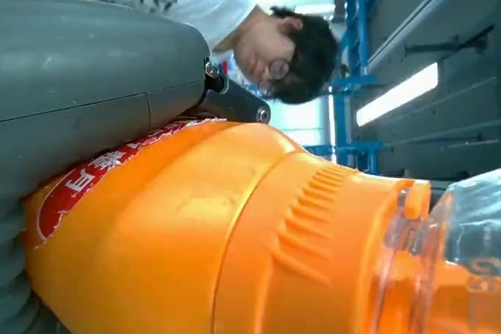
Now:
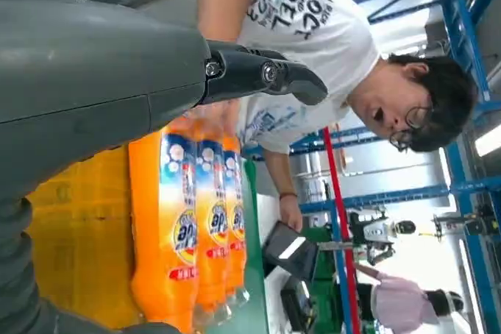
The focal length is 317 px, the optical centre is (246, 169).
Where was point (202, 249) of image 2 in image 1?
hidden
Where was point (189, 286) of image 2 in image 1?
hidden
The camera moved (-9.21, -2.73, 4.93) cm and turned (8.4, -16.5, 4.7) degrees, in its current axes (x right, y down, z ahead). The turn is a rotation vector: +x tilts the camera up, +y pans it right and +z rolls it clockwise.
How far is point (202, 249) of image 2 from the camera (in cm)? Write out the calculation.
Same point in image 1: hidden, so can't triangulate
Depth by eye ≈ 42.1 cm
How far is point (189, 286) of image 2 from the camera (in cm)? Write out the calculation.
Same point in image 1: hidden, so can't triangulate
Depth by eye ≈ 35.4 cm
